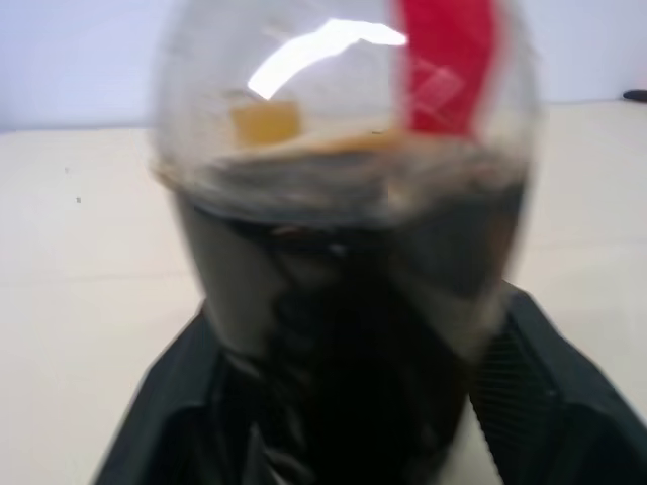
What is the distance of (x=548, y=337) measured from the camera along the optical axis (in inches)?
2.68

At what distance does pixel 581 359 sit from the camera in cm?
6.7

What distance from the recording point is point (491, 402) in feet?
0.232

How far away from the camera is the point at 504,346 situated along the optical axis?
6.8 cm

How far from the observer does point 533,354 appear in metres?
0.064

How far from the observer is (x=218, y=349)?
0.220 ft
